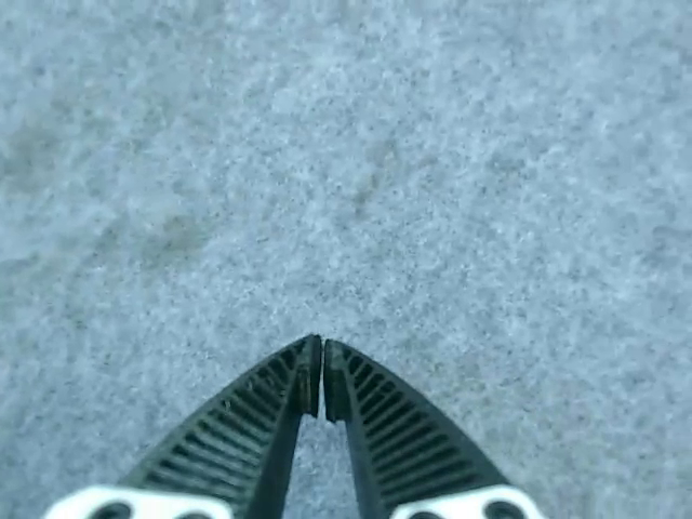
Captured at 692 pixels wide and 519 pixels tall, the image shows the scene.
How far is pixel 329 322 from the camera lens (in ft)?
0.457

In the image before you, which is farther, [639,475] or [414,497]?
[639,475]

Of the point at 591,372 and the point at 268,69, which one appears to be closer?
the point at 591,372

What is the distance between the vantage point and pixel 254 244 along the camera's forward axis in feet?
0.473

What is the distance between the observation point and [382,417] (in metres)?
0.097

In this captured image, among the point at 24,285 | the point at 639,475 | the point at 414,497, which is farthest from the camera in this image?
the point at 24,285

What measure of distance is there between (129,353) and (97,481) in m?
0.036

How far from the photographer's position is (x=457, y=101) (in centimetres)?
14.7

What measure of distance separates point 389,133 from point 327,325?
60 mm

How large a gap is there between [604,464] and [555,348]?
0.032 meters

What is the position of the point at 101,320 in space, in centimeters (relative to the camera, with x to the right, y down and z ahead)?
(-7.6, 1.8, 14.4)

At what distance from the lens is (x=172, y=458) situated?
0.276 feet

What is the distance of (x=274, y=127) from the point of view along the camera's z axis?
150mm

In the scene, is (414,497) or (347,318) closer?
(414,497)

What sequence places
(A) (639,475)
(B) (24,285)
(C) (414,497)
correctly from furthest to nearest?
(B) (24,285) → (A) (639,475) → (C) (414,497)

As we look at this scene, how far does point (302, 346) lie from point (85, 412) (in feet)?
0.231

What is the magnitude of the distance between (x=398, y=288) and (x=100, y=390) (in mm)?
91

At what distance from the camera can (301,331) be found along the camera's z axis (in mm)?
139

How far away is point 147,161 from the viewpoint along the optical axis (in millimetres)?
151

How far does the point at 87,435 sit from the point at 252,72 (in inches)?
4.65

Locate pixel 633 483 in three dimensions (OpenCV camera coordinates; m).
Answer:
(0.071, 0.058, 0.126)

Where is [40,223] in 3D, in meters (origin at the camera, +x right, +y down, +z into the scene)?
(-0.097, -0.011, 0.150)

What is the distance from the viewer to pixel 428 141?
0.477 feet
